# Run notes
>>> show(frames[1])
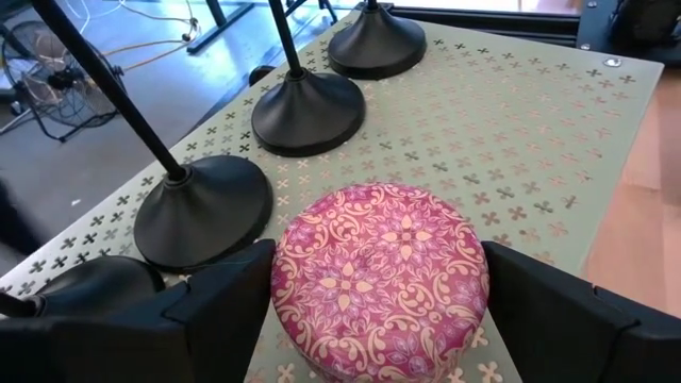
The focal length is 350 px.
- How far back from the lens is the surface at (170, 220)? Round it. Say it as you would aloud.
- fifteen centimetres
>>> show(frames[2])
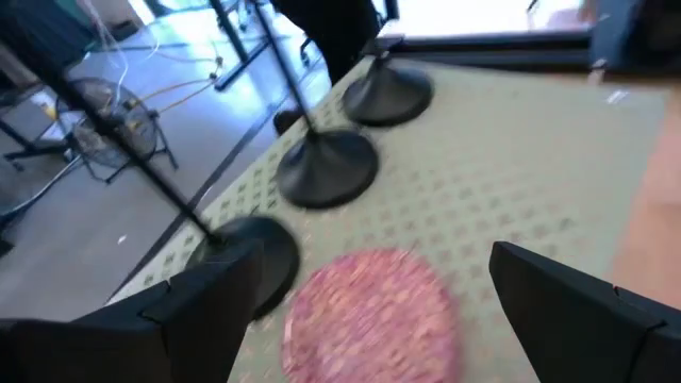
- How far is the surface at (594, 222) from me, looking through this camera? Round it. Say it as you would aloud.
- sixteen centimetres
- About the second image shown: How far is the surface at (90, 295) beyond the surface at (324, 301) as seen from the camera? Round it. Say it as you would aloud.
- one hundred forty-six centimetres
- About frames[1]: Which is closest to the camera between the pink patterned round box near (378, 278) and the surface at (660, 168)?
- the pink patterned round box near (378, 278)
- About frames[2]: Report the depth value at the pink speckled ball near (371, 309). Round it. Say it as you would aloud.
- twelve centimetres
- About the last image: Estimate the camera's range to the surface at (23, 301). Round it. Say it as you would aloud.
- one hundred sixty-seven centimetres
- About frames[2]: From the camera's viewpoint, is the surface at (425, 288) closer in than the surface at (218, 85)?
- yep
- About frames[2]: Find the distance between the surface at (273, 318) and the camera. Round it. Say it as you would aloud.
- seventeen centimetres
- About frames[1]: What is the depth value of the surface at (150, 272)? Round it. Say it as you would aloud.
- fifteen centimetres
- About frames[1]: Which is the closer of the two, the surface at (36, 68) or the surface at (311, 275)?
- the surface at (311, 275)
